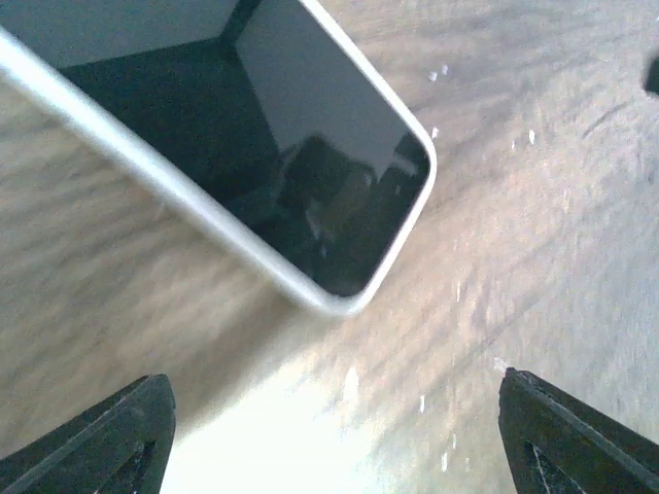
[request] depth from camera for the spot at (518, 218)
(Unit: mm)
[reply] 194
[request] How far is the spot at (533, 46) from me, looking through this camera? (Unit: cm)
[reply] 21.1
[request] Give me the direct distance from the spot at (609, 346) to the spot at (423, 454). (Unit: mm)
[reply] 151
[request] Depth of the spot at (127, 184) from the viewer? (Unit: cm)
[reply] 10.6
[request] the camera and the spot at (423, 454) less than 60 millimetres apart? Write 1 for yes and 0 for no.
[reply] 0
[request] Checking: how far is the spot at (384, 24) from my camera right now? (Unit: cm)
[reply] 15.7
